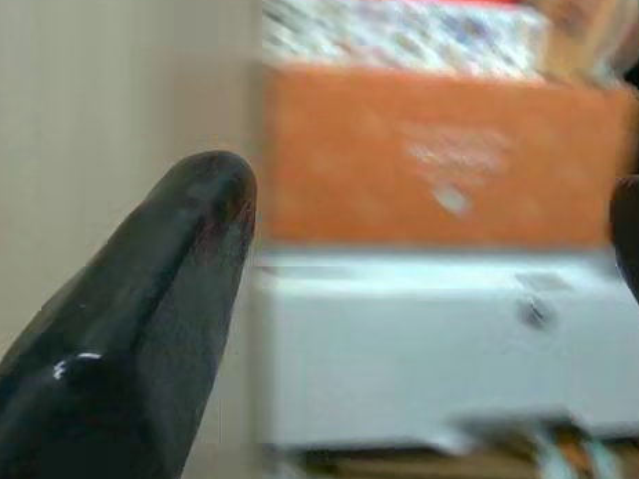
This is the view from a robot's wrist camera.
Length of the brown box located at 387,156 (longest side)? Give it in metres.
I'd guess 0.276m.
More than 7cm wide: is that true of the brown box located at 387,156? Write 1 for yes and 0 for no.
1
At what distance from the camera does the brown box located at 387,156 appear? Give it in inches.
Somewhere near 16.6in.
